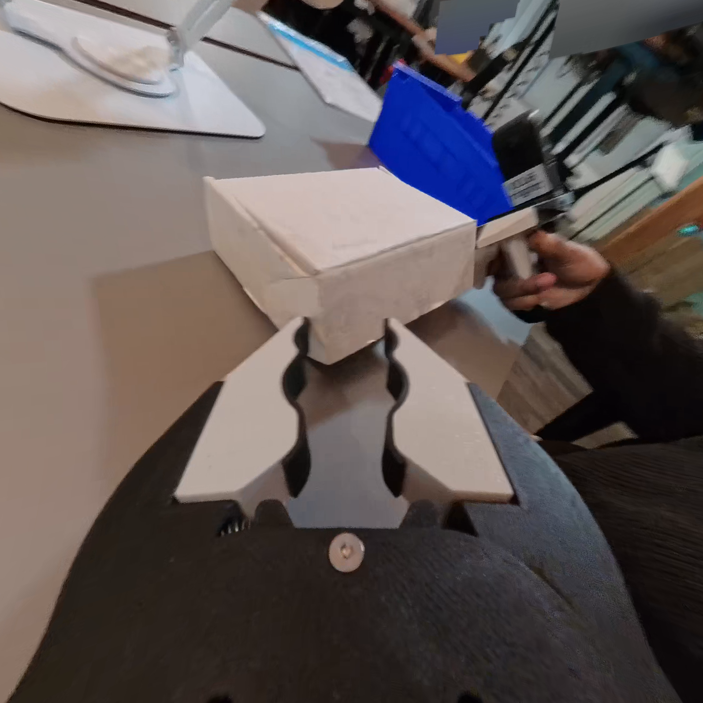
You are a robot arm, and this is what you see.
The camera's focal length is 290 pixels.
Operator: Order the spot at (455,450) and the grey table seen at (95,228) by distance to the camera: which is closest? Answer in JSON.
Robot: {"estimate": "spot at (455,450)"}
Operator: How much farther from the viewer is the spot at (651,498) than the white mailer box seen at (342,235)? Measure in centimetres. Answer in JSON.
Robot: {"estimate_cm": 6.7}
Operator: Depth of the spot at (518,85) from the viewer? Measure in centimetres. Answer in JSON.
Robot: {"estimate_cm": 491.1}
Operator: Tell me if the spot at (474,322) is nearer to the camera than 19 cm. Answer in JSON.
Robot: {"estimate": false}
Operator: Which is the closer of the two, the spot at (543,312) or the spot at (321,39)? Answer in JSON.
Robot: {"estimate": "spot at (543,312)"}
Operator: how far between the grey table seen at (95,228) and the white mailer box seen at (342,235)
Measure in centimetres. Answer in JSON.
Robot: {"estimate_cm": 15.2}
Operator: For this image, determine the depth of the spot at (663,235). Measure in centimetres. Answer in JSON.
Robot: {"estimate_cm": 205.5}
